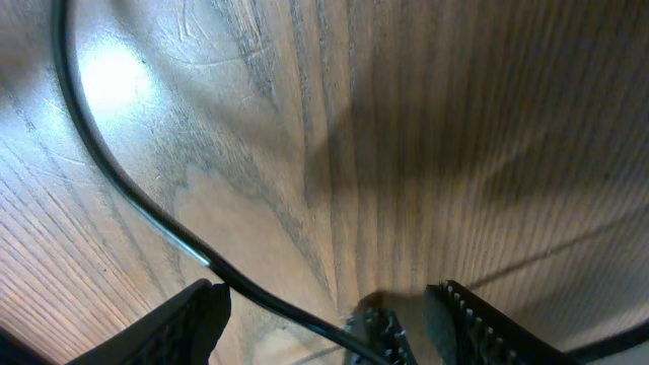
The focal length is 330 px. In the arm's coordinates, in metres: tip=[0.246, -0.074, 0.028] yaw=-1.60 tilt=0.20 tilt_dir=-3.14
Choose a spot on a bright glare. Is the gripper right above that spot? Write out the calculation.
Bright glare: pixel (114, 72)
Where the gripper would land: (323, 205)
Error right in the image ~ -0.064 m
Error up in the image ~ 0.051 m
Image right, in the arm's axes = (cos(yaw), sin(yaw)) = (cos(-1.60), sin(-1.60)) = (-0.029, -1.000)
Image up, in the arm's axes = (-sin(yaw), cos(yaw)) = (1.000, -0.029)
Move = error right * image right + error up * image up = -0.064 * (-0.029, -1.000) + 0.051 * (1.000, -0.029) = (0.053, 0.063) m
New position = tip + move = (0.246, -0.074) + (0.053, 0.063) = (0.299, -0.011) m
Distance to move = sqrt(0.053**2 + 0.063**2) = 0.082 m
Lined up (within 0.02 m)? 0.082 >= 0.02, so no
